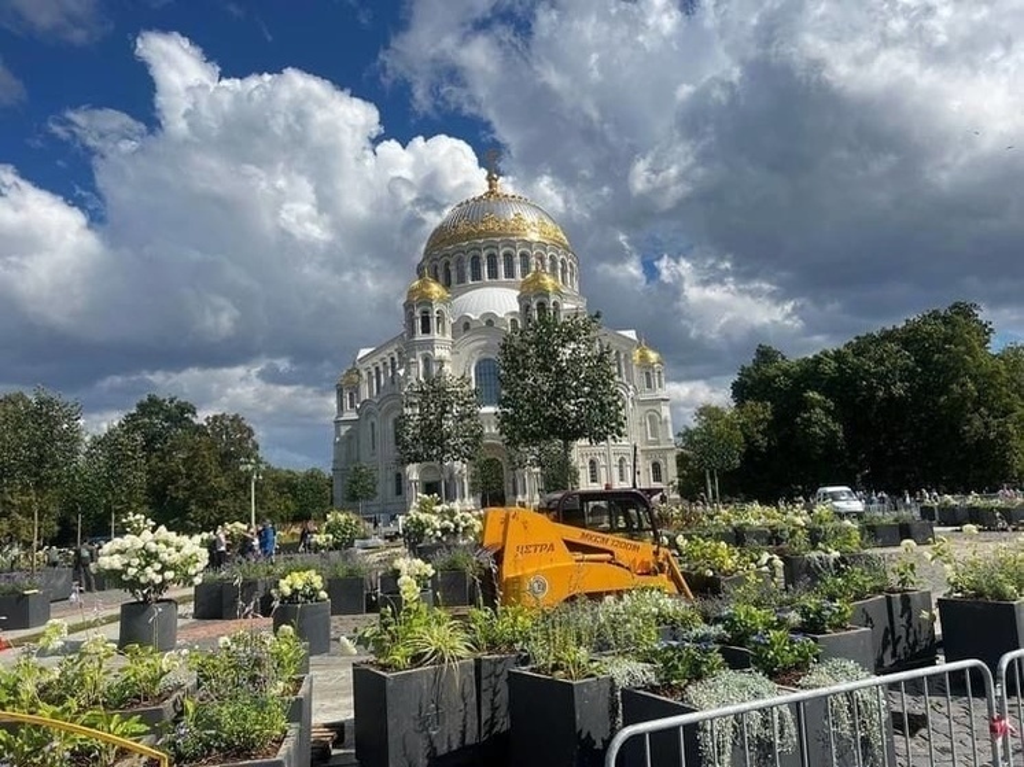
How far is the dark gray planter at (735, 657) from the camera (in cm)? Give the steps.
Opposite edges: (719, 652), (750, 652)
Physical size ~ 21.1 cm
Apparent size = 750 - 719 = 31 px
Focal length ~ 800 px
Distance from the camera = focal length * physical size / apparent size = 800 * 21.1 / 31 = 544.5 cm
